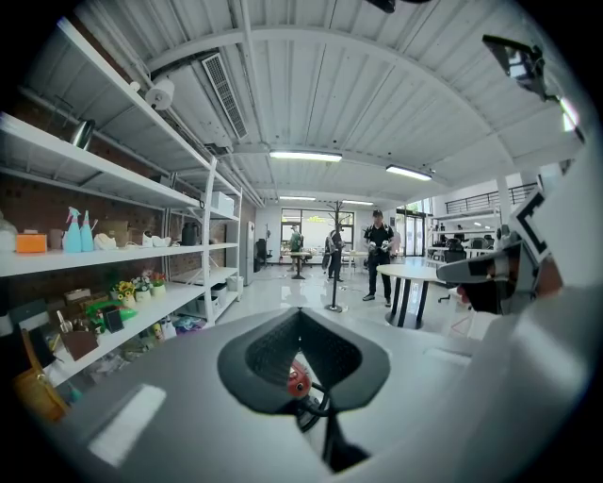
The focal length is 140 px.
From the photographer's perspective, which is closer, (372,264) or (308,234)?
(372,264)

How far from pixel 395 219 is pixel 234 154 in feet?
18.024

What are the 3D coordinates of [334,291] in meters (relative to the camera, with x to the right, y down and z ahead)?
(0.501, 0.715, 2.037)

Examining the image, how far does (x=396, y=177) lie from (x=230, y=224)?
4246mm

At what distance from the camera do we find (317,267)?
5579 mm

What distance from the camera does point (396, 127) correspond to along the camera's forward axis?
1.553 m

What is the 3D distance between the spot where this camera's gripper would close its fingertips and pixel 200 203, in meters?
1.384

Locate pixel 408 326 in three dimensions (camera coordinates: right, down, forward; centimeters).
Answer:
(133.8, 104.7, 138.3)

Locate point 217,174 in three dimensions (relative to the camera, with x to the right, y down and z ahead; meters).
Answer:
(-0.916, -0.755, 1.332)

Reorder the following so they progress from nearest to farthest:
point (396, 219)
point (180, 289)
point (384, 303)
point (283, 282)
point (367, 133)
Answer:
1. point (180, 289)
2. point (367, 133)
3. point (384, 303)
4. point (283, 282)
5. point (396, 219)

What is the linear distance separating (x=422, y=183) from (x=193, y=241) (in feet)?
16.721

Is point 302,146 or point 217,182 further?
point 302,146

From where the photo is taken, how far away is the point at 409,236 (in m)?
4.692

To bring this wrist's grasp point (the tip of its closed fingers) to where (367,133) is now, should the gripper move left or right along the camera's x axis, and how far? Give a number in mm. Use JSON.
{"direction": "right", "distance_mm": 1046}

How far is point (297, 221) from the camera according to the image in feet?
16.469

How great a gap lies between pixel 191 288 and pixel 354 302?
2.350 meters

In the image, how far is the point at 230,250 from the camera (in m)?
2.902

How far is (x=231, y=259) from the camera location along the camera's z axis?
289.5 cm

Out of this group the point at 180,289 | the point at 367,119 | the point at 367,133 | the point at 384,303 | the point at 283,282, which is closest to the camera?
the point at 180,289

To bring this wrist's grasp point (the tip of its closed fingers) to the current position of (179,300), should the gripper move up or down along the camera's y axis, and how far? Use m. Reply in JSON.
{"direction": "down", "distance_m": 0.381}

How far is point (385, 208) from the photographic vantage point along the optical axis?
4762 mm

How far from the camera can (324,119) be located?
163.5cm

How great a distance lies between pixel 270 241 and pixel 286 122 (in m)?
3.948

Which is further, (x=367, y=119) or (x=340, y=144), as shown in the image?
(x=340, y=144)

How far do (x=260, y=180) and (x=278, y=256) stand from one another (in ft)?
8.684

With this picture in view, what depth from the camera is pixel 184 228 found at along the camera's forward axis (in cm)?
102.4

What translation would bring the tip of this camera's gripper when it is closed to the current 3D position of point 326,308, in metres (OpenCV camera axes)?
(0.380, 0.949, 1.963)
